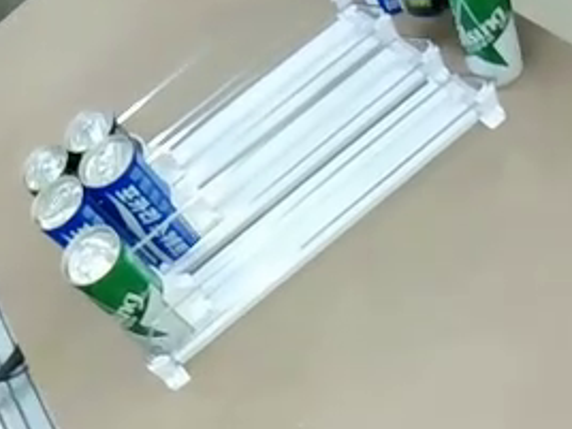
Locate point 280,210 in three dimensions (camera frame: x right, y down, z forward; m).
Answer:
(-0.005, -0.004, 0.701)

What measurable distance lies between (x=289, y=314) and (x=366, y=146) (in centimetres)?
17.3

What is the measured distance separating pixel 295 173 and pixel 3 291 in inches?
13.56

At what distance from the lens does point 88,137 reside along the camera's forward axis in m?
0.672

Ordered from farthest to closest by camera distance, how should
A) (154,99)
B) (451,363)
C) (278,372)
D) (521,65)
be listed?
(154,99)
(521,65)
(278,372)
(451,363)

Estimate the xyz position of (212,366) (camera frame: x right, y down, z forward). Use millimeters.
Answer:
(-62, 129, 647)

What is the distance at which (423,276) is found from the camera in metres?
0.620

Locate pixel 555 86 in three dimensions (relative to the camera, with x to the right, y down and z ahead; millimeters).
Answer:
(246, -117, 668)

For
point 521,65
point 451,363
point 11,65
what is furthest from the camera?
point 11,65

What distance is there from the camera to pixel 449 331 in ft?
1.922

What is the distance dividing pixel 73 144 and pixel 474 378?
0.397 m

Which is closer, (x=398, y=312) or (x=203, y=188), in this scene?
(x=398, y=312)

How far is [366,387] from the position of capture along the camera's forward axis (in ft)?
1.927

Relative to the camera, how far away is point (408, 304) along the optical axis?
61.1 cm

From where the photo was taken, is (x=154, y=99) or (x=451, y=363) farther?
(x=154, y=99)

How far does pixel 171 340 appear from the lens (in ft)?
2.110

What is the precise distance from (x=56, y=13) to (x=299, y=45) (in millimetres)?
426

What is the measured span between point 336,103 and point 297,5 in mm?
174

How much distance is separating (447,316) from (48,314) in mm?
400

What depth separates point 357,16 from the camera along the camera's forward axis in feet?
2.602

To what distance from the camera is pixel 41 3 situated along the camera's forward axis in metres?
1.081

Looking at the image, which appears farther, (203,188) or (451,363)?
(203,188)

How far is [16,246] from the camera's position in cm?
82.1
